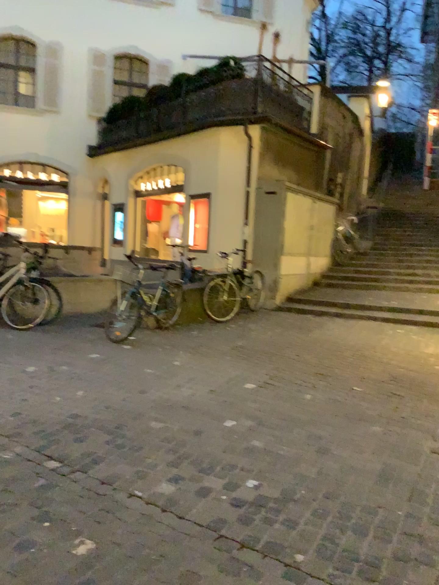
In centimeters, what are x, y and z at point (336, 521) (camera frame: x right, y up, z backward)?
(57, -114, -236)

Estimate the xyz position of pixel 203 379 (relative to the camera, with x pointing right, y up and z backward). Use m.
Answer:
(-0.14, -0.85, -4.43)

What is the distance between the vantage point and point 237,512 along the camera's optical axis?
240 centimetres

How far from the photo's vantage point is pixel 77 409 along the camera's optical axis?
11.9 ft

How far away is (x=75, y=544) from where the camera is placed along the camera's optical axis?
2.10 m

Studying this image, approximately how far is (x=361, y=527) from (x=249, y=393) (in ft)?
6.11

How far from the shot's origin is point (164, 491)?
256 cm

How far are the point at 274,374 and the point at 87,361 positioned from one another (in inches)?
73.3

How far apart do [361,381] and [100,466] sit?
8.56 feet

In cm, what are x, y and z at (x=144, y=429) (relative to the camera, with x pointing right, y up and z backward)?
(-51, -99, -332)

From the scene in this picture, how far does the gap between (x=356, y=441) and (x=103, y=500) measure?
170cm

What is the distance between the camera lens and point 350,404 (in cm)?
390

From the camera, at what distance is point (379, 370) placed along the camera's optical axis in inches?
190

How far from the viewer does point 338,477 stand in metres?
2.76

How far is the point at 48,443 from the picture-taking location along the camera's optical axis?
3062 mm

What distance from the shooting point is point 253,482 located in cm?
268
